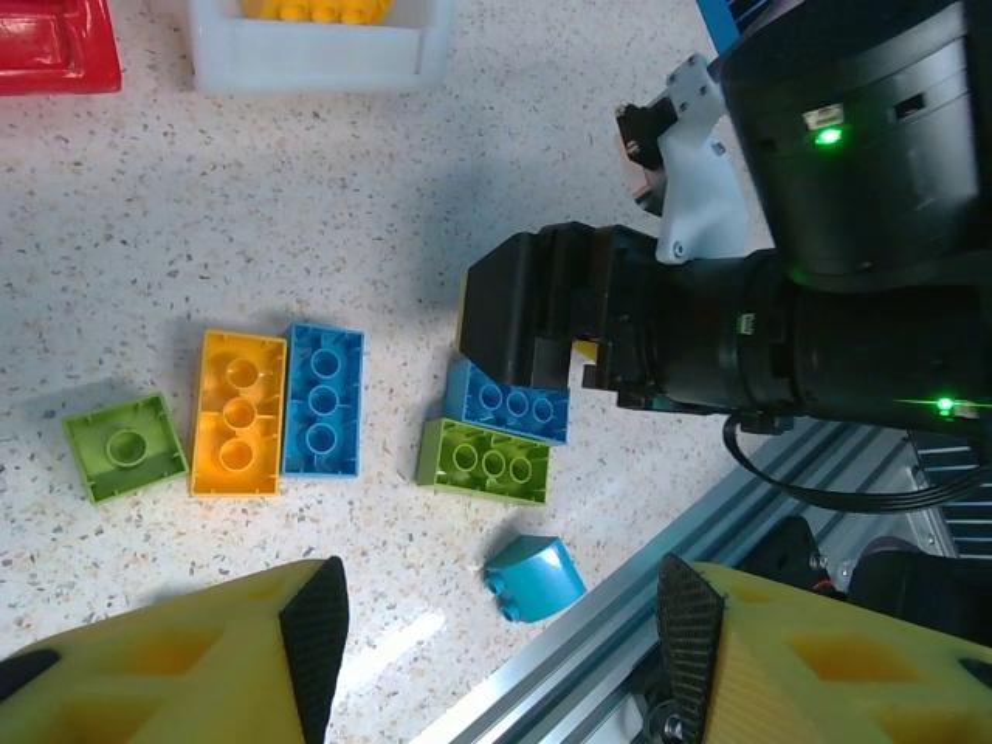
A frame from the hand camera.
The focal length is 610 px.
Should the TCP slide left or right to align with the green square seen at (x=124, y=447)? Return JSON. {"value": "left"}
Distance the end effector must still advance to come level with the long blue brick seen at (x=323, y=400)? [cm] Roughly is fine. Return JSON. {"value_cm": 15}
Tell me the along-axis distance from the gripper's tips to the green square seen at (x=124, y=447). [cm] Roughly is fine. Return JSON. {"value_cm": 11}
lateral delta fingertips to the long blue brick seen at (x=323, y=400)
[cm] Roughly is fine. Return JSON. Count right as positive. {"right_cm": -8}
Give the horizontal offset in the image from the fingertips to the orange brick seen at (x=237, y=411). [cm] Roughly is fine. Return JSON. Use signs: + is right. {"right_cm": -10}
